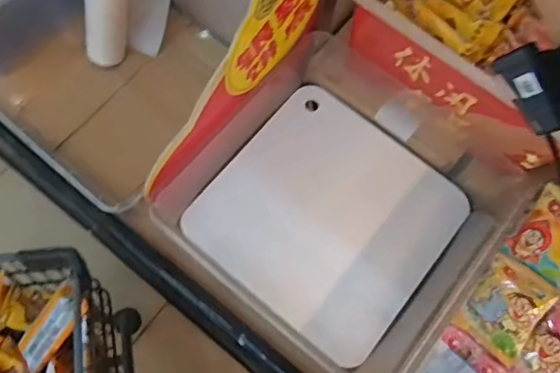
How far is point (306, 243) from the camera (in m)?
0.596
